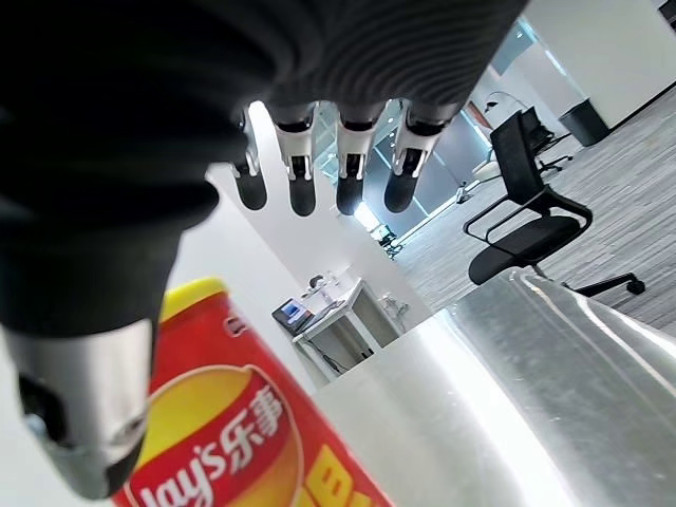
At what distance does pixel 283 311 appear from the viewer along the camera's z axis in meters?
1.704

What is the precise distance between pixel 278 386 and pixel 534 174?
54.32 inches

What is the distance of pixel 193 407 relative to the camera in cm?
10.4

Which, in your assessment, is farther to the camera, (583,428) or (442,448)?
(442,448)

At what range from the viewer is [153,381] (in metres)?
0.102

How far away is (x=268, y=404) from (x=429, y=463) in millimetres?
199

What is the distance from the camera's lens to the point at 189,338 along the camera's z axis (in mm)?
109

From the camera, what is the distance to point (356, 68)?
69 mm

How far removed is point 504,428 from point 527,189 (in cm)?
131.7

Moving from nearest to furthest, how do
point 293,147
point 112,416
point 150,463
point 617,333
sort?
point 112,416
point 150,463
point 293,147
point 617,333

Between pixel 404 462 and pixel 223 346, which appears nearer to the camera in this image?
pixel 223 346

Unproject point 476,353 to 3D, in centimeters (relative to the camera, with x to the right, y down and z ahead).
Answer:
(15.2, 8.2, 32.9)

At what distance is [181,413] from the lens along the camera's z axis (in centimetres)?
10.2

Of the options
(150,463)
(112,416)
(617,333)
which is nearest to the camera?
(112,416)

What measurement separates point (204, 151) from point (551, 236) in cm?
144.3

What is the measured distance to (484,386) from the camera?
28.3 centimetres

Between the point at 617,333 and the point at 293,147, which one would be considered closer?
the point at 293,147

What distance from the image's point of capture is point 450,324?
41.7 cm

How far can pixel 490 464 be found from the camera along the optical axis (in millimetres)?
219

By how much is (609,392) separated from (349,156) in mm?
210

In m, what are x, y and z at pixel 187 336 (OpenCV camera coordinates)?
(-0.044, 0.022, 0.109)

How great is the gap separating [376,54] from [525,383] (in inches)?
10.58

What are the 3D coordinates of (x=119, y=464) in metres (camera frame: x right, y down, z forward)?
(-0.039, 0.038, 0.065)
